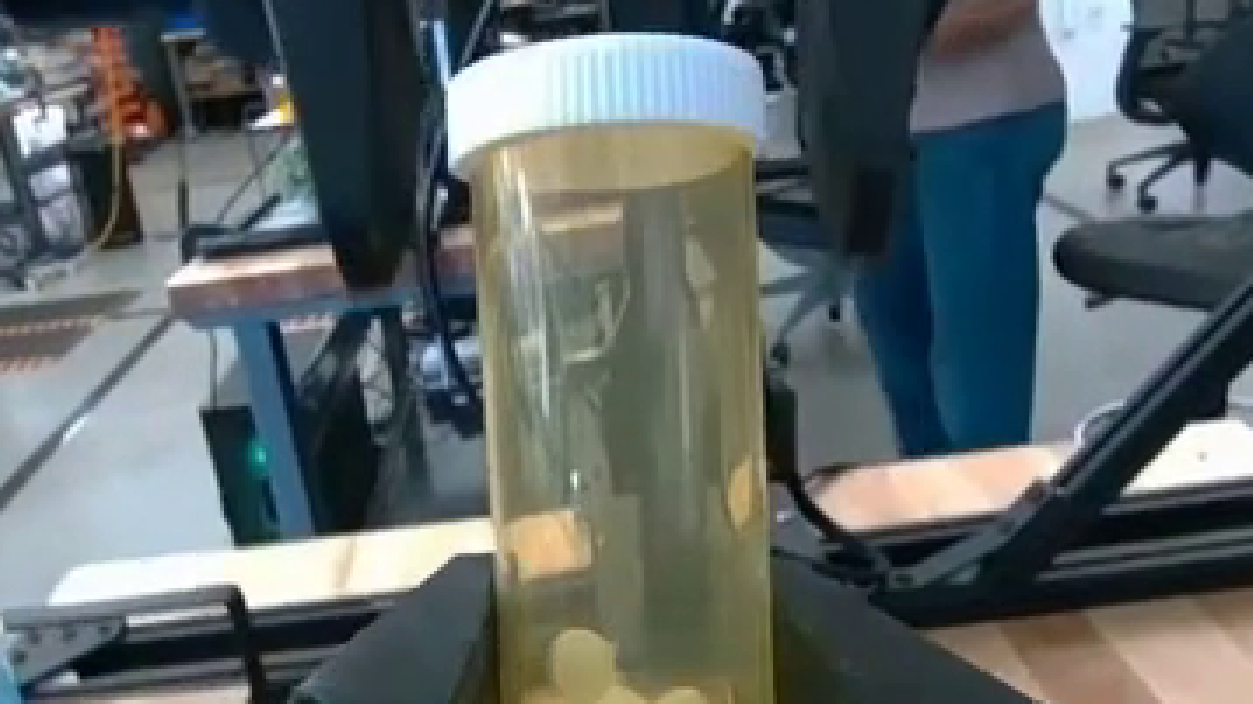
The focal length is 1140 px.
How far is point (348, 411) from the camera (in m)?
2.264
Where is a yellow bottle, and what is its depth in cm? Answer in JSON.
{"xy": [621, 443], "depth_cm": 9.3}
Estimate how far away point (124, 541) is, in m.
2.655
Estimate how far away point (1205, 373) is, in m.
0.506
